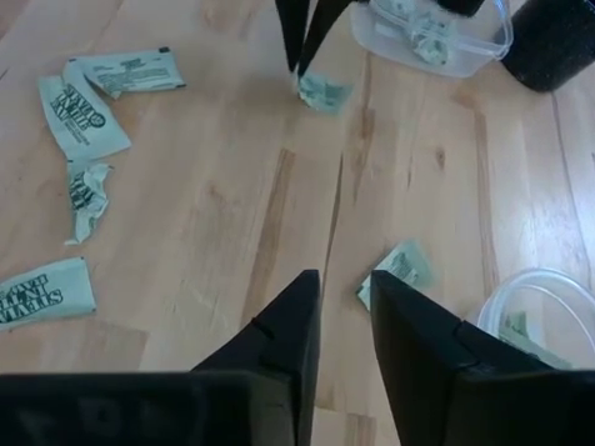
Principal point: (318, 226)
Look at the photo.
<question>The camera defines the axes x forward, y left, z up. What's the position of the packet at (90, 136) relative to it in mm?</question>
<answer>(230, 127, 48)</answer>
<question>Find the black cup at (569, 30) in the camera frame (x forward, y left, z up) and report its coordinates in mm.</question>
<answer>(355, -224, 169)</answer>
